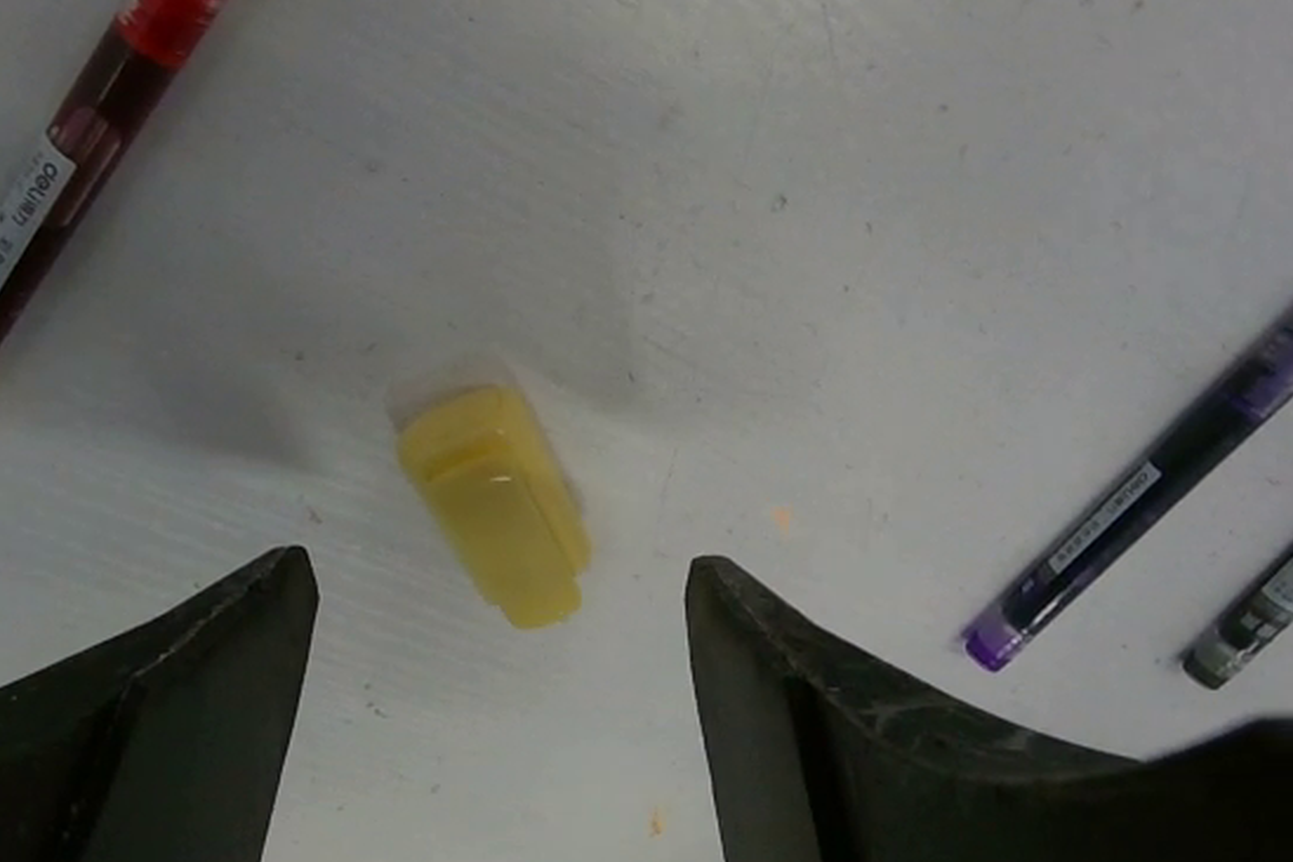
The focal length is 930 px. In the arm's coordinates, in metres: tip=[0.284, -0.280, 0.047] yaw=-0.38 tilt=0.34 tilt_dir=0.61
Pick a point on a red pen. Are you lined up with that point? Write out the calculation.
Red pen: pixel (149, 43)
Spot straight below the gripper: (482, 513)
Gap right in the image ≈ -0.040 m
Gap up in the image ≈ 0.075 m
Image right, in the arm's axes = (cos(yaw), sin(yaw)) = (cos(-0.38), sin(-0.38)) = (0.929, -0.371)
Image up, in the arm's axes = (-sin(yaw), cos(yaw)) = (0.371, 0.929)
Move = gap right * image right + gap up * image up = -0.040 * (0.929, -0.371) + 0.075 * (0.371, 0.929) = (-0.009, 0.085) m
Goal = tip + move = (0.284, -0.280) + (-0.009, 0.085) = (0.275, -0.195) m
Distance to move = sqrt((-0.009)^2 + 0.085^2) = 0.085 m
Lined up (within 0.02 m)? 0.085 >= 0.02, so no
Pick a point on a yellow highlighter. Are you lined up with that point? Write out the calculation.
Yellow highlighter: pixel (479, 458)
Spot straight below the gripper: (482, 513)
Gap right in the image ≈ 0.000 m
Gap up in the image ≈ 0.011 m
Image right, in the arm's axes = (cos(yaw), sin(yaw)) = (cos(-0.38), sin(-0.38)) = (0.929, -0.371)
Image up, in the arm's axes = (-sin(yaw), cos(yaw)) = (0.371, 0.929)
Move = gap right * image right + gap up * image up = 0.000 * (0.929, -0.371) + 0.011 * (0.371, 0.929) = (0.004, 0.010) m
Goal = tip + move = (0.284, -0.280) + (0.004, 0.010) = (0.288, -0.270) m
Distance to move = sqrt(0.004^2 + 0.010^2) = 0.011 m
Lined up (within 0.02 m)? 0.011 < 0.02, so yes
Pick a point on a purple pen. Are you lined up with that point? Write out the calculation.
Purple pen: pixel (1258, 385)
Spot straight below the gripper: (482, 513)
Gap right in the image ≈ 0.152 m
Gap up in the image ≈ 0.007 m
Image right, in the arm's axes = (cos(yaw), sin(yaw)) = (cos(-0.38), sin(-0.38)) = (0.929, -0.371)
Image up, in the arm's axes = (-sin(yaw), cos(yaw)) = (0.371, 0.929)
Move = gap right * image right + gap up * image up = 0.152 * (0.929, -0.371) + 0.007 * (0.371, 0.929) = (0.144, -0.050) m
Goal = tip + move = (0.284, -0.280) + (0.144, -0.050) = (0.428, -0.330) m
Distance to move = sqrt(0.144^2 + (-0.050)^2) = 0.152 m
Lined up (within 0.02 m)? 0.152 >= 0.02, so no
